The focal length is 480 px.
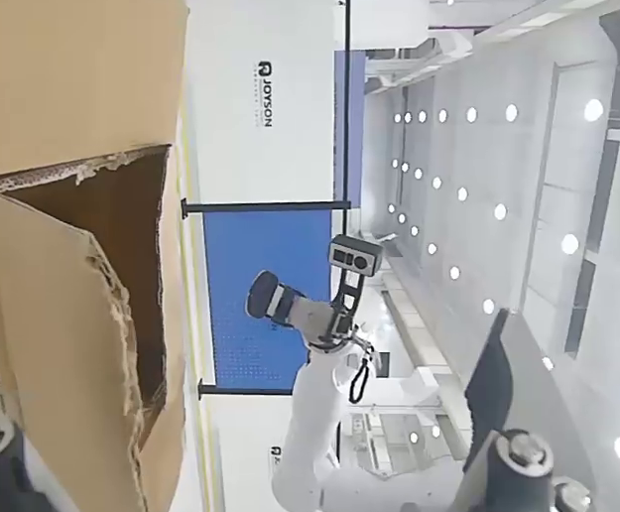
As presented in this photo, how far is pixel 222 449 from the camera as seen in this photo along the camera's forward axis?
3.65 metres

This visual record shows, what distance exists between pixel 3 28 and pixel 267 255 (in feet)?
10.21

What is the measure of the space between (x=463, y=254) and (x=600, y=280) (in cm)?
259.8

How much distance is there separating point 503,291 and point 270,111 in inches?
215.53

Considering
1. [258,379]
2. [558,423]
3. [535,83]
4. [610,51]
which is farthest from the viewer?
[535,83]

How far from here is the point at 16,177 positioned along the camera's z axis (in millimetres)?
194

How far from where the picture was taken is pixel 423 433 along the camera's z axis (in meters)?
7.03

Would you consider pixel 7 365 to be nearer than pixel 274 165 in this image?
Yes

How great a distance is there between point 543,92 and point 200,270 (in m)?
5.62

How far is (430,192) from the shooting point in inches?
351.76

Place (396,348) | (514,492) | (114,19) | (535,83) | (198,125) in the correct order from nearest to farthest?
(514,492), (114,19), (198,125), (535,83), (396,348)

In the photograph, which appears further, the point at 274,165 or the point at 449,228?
the point at 449,228

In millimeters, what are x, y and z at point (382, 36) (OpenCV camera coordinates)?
(942, -2876, 6543)

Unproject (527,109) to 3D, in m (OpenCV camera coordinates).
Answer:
(3.021, -2.029, 7.006)

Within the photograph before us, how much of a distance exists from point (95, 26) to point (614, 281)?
253.34 inches

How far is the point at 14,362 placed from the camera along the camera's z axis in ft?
0.62

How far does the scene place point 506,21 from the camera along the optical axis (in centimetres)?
645.7

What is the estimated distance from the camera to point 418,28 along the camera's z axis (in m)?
6.52

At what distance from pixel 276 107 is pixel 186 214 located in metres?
0.91

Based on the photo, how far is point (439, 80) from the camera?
8.77 meters

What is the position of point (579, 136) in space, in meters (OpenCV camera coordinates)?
(3.315, -1.463, 6.181)

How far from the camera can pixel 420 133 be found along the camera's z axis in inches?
344.81

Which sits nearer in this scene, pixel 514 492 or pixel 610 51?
pixel 514 492
